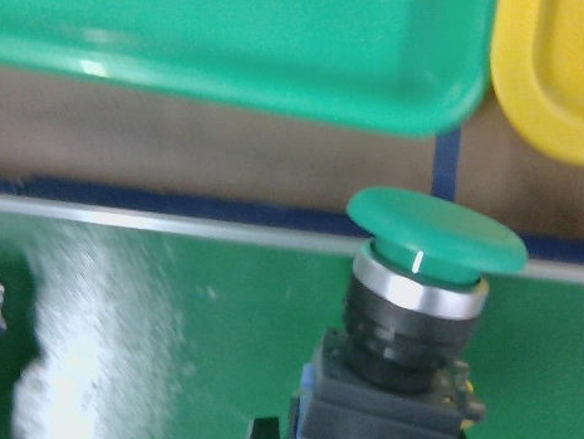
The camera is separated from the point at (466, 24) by 217mm.
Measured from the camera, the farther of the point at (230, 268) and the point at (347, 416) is the point at (230, 268).
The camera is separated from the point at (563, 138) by 208mm.
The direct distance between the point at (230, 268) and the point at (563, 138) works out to 127mm.
